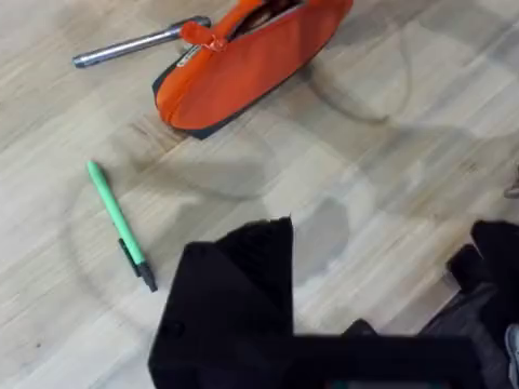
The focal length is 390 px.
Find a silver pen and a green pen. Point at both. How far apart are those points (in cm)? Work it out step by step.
Silver pen: at (135, 47), depth ≈ 40.1 cm
Green pen: at (119, 223), depth ≈ 39.6 cm
Difference across the image ≈ 18.0 cm
Depth difference = 40.1 - 39.6 = 0.5 cm
Distance = sqrt(difference across the image^2 + depth difference^2) = sqrt(18.0^2 + 0.5^2) = 18.0 cm
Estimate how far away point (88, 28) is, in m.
0.40
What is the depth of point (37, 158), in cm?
38.2
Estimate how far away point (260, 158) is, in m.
0.44
